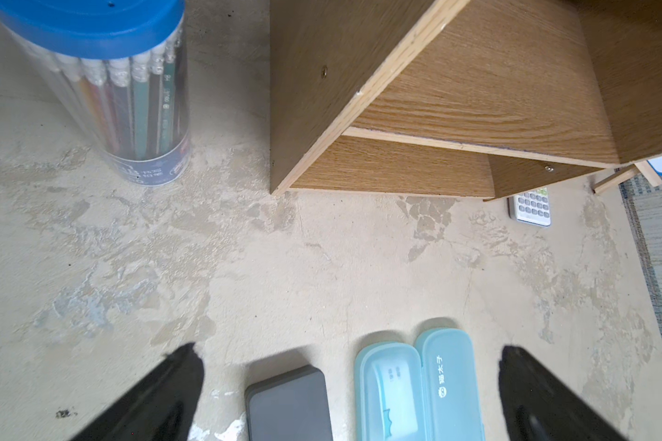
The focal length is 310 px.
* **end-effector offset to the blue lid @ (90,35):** 9.5cm to the left, 8.2cm up and 6.0cm forward
